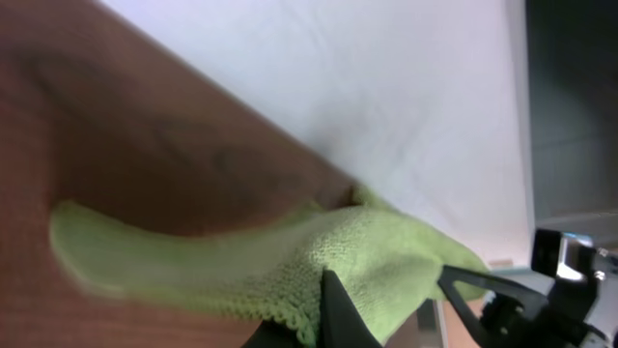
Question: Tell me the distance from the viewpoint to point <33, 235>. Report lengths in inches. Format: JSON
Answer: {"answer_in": 9.1}

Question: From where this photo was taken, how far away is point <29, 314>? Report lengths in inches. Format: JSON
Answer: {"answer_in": 8.7}

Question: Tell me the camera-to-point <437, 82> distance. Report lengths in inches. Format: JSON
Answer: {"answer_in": 18.2}

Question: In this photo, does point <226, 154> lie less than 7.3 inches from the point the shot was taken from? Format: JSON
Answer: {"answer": false}

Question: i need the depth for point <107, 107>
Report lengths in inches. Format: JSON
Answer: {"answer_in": 11.8}

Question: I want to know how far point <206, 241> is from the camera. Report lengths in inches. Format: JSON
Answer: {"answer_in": 14.3}

